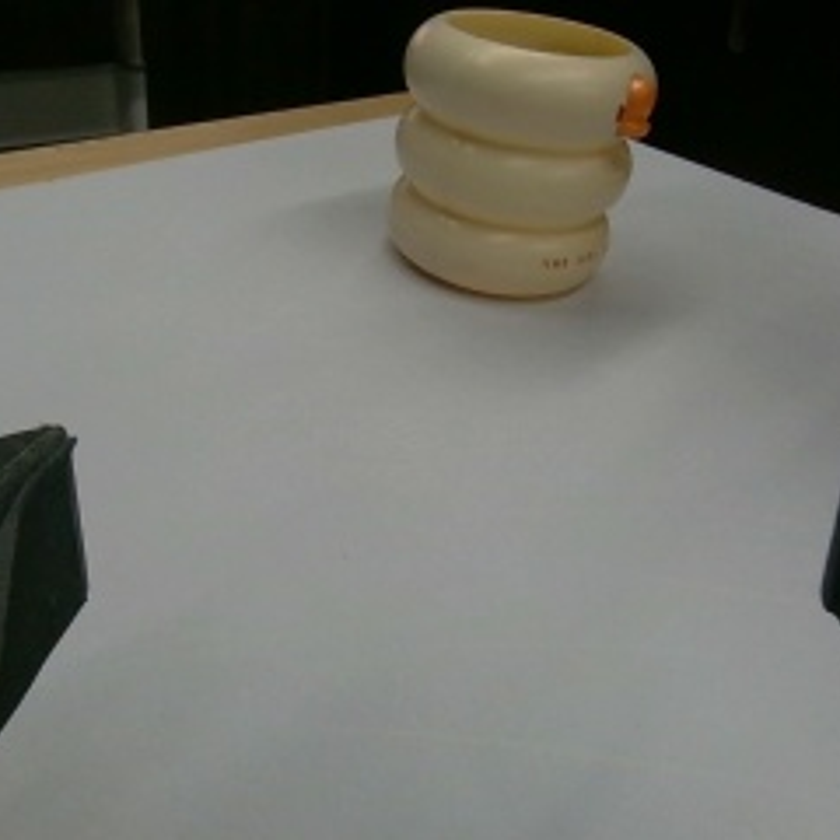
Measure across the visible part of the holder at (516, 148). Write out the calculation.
True size ≈ 9.5 cm
Edges: (398, 140), (627, 169)
Size in the image = √((627 - 398)² + (169 - 140)²) = 231 px
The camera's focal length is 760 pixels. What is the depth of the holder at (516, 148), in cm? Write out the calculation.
Depth = focal length × true size / size in the image = 760 × 9.5 / 231 = 31.3 cm
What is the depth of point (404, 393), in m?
0.273
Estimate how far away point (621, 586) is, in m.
0.212
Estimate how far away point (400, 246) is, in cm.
34.0
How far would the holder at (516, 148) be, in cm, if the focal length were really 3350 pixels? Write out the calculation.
Depth = focal length × true size / size in the image = 3350 × 9.5 / 231 = 137.8 cm
